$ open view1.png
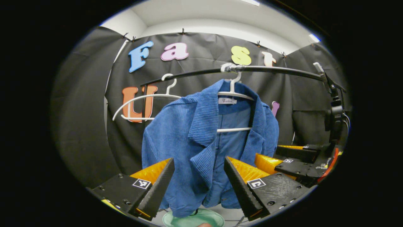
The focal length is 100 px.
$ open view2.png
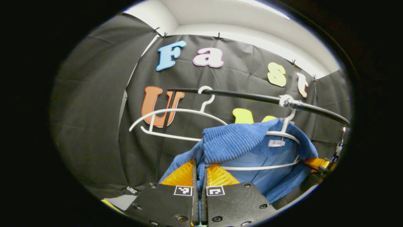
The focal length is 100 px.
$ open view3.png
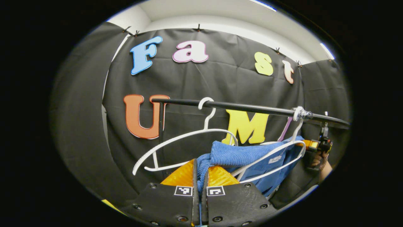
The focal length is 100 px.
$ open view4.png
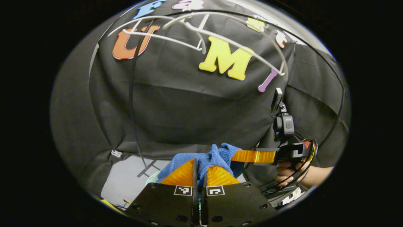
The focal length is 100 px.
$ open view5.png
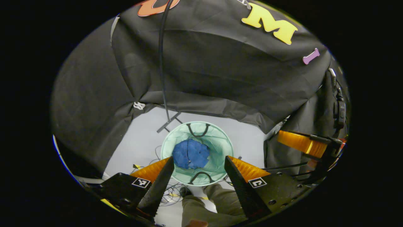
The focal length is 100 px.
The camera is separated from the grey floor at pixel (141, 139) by 31.9 in.
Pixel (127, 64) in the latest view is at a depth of 19.7 in.
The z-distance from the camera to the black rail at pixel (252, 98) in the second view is 8.1 in.
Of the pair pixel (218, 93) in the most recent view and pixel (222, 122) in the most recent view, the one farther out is pixel (222, 122) in the most recent view.
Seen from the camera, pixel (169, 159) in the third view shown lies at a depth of 21.4 in.
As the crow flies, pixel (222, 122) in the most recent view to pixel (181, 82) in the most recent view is 25.7 in.
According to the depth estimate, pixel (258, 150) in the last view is 36.9 in from the camera.
